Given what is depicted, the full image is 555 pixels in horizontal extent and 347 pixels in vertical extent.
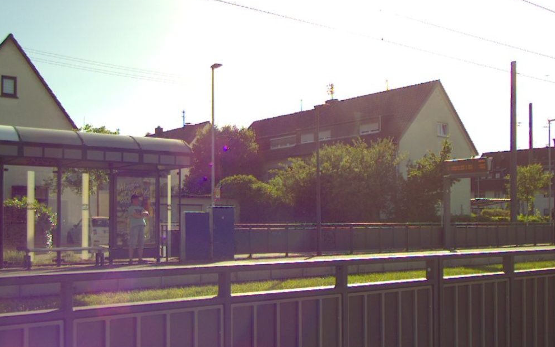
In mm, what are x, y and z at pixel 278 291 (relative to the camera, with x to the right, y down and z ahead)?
(6, 2034, 9963)

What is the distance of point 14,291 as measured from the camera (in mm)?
8754

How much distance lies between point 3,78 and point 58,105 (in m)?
2.92

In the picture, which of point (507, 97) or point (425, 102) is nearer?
point (507, 97)

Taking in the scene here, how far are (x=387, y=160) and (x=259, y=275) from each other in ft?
80.3

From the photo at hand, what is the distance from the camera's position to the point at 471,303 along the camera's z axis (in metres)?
3.46

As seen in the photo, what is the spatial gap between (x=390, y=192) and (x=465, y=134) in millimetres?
17065

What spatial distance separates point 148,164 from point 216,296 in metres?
6.62

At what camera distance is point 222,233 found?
15.6m

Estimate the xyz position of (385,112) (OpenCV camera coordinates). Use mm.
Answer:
(8338, -4612, 46613)

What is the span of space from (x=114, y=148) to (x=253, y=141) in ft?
132

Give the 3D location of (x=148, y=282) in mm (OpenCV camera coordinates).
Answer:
(-2496, 2025, 10373)

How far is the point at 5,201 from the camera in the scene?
2035cm

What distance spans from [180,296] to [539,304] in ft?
19.2

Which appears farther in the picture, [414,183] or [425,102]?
[425,102]

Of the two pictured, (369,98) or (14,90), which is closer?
(14,90)

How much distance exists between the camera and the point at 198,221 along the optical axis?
49.4 feet

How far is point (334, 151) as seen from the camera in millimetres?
34882

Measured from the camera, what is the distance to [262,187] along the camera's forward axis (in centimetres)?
3695

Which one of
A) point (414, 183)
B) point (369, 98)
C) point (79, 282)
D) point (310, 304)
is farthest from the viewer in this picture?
point (369, 98)

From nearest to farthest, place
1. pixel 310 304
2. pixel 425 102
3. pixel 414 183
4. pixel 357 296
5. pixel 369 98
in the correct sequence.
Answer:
pixel 310 304
pixel 357 296
pixel 414 183
pixel 425 102
pixel 369 98

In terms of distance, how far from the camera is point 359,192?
3343 centimetres

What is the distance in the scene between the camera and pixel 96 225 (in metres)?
23.9
